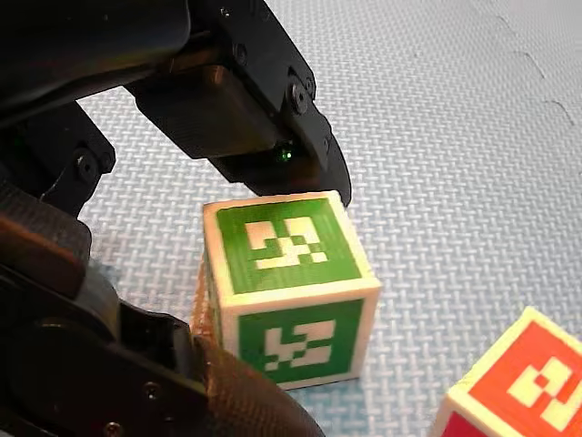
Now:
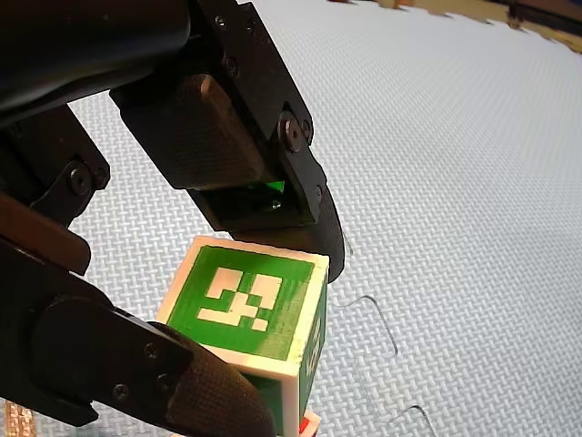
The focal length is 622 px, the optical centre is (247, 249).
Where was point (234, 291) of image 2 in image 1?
moved
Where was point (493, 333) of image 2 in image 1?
out of view
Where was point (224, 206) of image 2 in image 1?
moved
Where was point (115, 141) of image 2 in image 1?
[356, 70]
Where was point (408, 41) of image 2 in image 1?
out of view
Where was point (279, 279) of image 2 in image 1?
moved
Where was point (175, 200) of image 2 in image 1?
[427, 135]
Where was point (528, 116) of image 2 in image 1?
out of view
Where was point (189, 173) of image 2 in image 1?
moved
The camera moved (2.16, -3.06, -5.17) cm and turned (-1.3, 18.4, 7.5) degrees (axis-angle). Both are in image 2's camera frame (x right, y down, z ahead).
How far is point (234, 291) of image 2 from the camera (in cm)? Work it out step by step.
Match in image 1: it moved, so can't triangulate
Estimated depth ≈ 13.1 cm
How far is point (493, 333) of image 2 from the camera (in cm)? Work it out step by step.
Match in image 1: out of view, so can't triangulate
Estimated depth ≈ 24.6 cm
